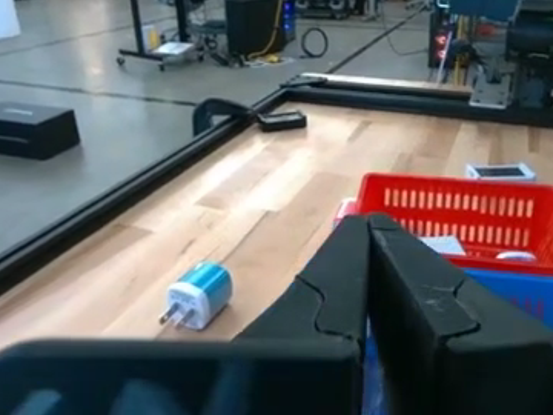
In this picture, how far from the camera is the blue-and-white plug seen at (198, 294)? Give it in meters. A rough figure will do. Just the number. 0.32
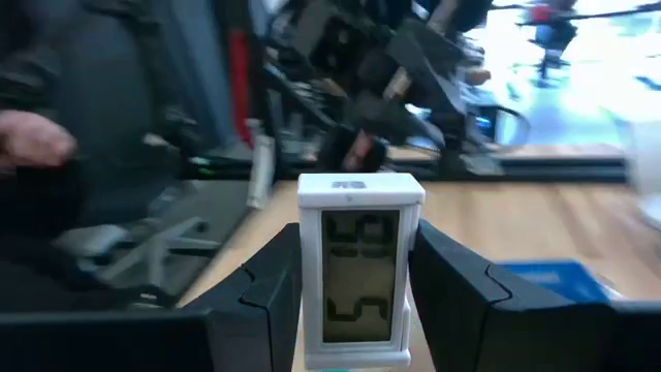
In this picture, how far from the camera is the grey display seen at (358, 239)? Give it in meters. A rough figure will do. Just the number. 0.10
